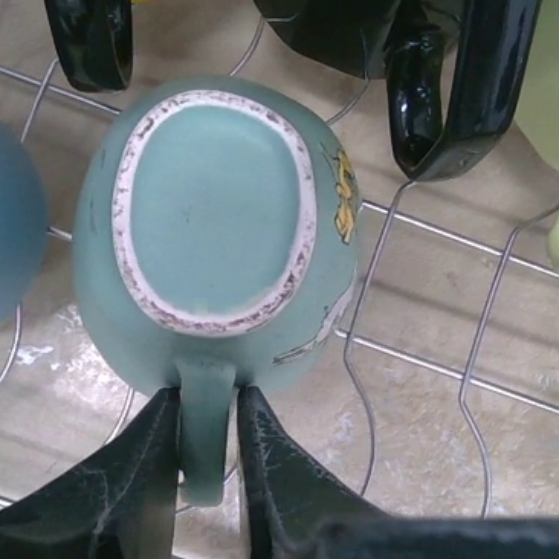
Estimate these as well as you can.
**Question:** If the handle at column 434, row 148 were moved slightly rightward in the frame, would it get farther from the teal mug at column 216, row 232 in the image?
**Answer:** yes

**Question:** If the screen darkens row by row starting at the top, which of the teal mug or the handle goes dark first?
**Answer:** the handle

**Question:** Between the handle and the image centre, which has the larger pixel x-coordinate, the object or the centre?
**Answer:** the object

